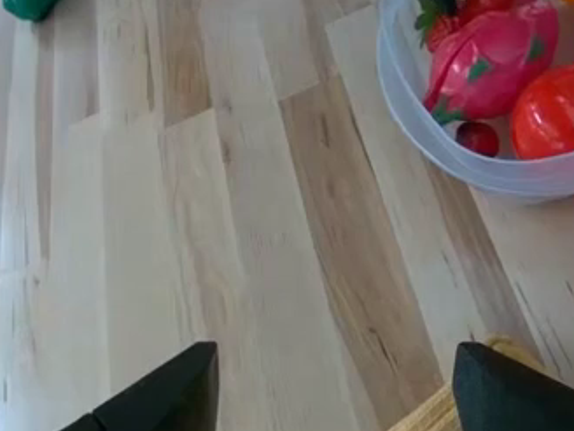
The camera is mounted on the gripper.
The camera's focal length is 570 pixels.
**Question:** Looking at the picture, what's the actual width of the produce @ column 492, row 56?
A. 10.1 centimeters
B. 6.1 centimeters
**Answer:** B. 6.1 centimeters

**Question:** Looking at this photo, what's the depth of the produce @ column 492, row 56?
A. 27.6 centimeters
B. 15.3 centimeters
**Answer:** A. 27.6 centimeters

